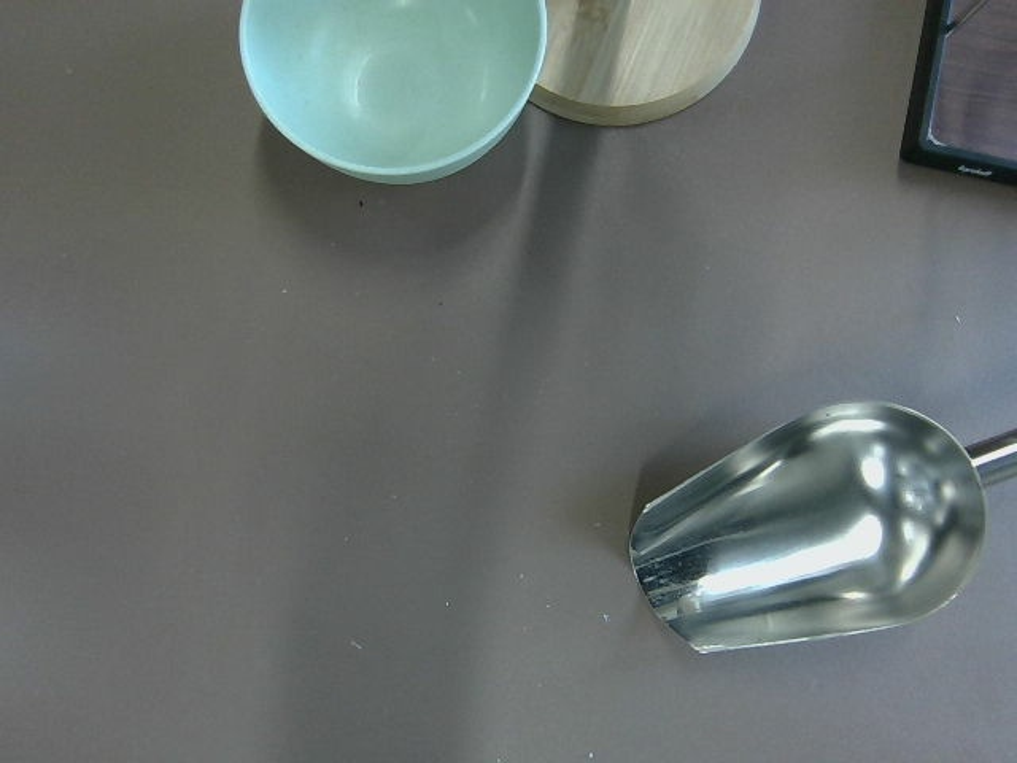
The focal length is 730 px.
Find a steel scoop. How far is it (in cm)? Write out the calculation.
Pixel: (838, 525)
Opposite edges: (629, 549), (982, 499)
Apparent size = √((982 − 629)² + (549 − 499)²) = 357 px
Physical size ≈ 15.4 cm
Distance from the camera = focal length × physical size ÷ apparent size = 730 × 15.4 ÷ 357 = 31.5 cm
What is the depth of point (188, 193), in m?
0.37
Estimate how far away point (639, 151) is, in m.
0.37
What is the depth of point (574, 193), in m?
0.37
